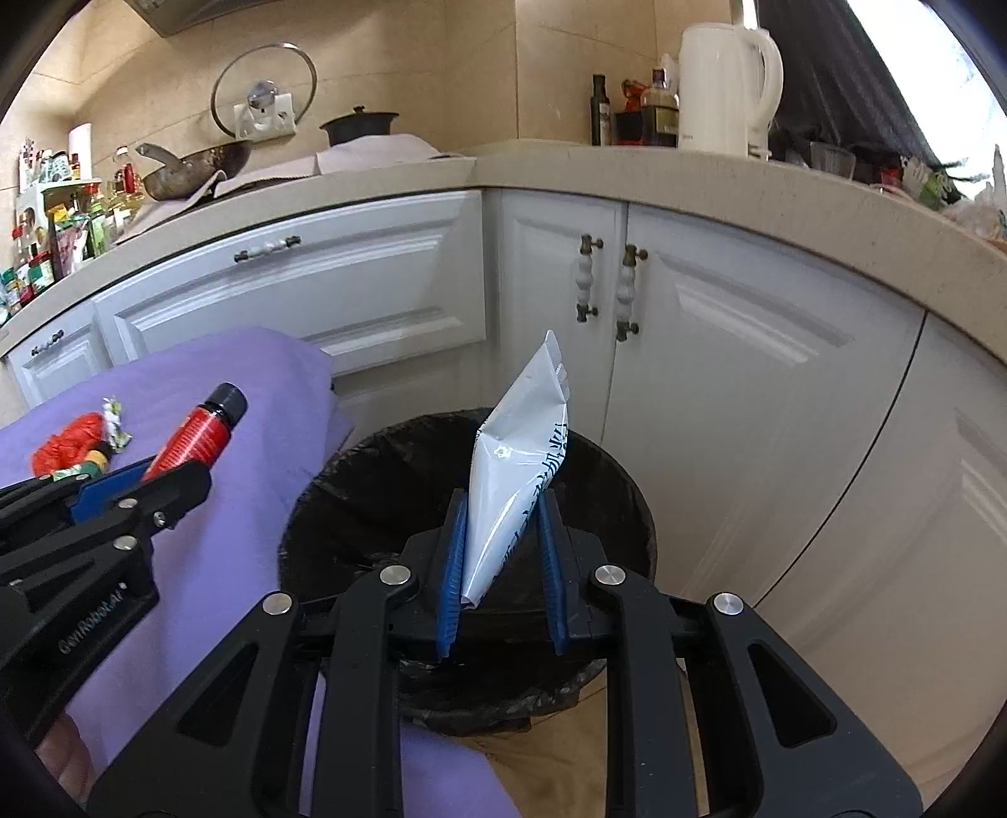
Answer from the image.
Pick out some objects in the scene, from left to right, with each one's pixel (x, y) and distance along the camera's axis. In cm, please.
1. black pot: [345, 128]; 68.4 cm
2. black trash bin: [359, 513]; 32.4 cm
3. dark glass bottle: [600, 102]; 66.8 cm

